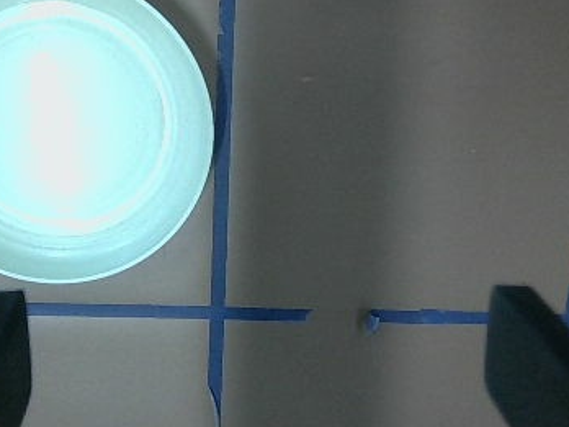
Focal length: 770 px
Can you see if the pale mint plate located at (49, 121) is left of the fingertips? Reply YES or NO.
YES
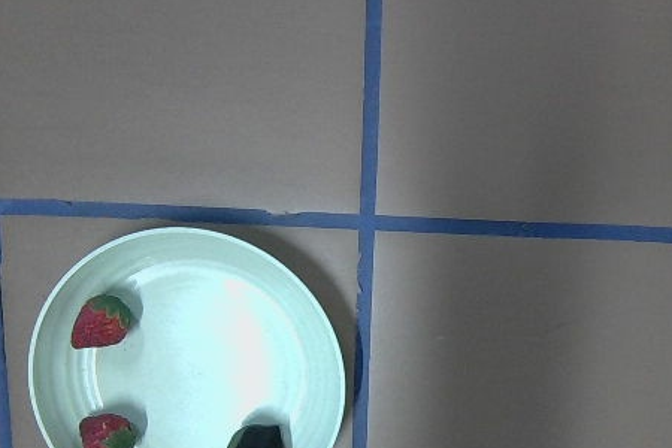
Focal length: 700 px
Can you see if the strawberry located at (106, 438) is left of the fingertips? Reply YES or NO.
YES
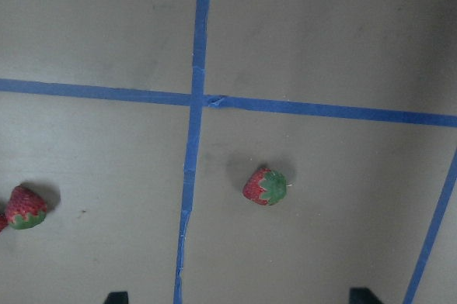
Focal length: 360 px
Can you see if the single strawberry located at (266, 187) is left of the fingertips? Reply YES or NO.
NO
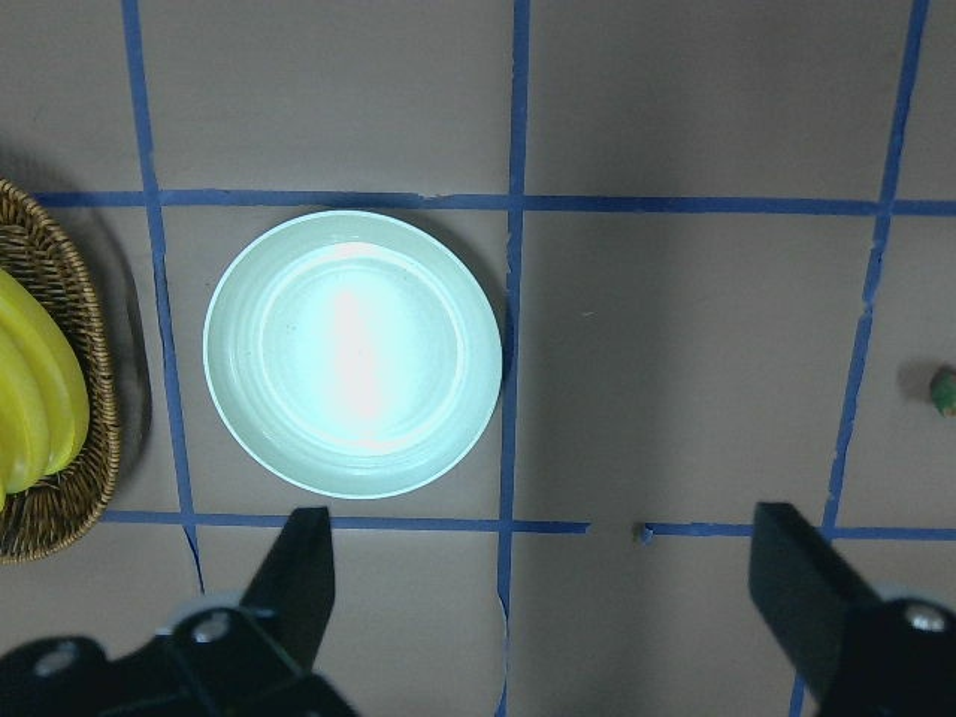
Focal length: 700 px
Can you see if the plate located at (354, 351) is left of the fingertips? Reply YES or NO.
YES
